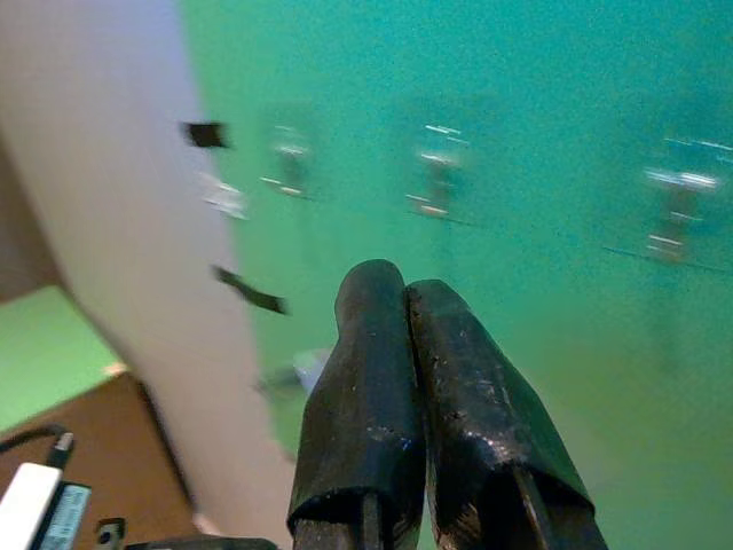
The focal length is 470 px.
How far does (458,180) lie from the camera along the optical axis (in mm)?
206

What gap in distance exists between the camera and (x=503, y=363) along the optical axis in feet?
0.224

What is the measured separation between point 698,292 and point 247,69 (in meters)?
0.254

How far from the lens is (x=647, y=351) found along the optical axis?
17.6 cm

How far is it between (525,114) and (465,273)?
7.7 cm

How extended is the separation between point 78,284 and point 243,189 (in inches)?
27.55

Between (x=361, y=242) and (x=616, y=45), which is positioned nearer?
(x=616, y=45)

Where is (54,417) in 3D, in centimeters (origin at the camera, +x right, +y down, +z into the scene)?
(-47.1, 22.3, 69.5)

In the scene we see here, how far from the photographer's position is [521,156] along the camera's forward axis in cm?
18.2

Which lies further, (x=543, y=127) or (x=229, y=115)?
(x=229, y=115)

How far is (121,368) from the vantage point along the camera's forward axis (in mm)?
760

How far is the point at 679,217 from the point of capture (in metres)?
0.153

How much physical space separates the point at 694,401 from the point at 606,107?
112mm

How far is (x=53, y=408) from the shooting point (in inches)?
27.13

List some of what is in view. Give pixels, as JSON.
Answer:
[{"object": "keys", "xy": [296, 372]}]

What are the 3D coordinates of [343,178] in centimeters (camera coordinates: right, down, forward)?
(-1.3, -5.0, 25.5)

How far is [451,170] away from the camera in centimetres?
20.6

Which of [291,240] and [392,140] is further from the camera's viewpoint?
[291,240]
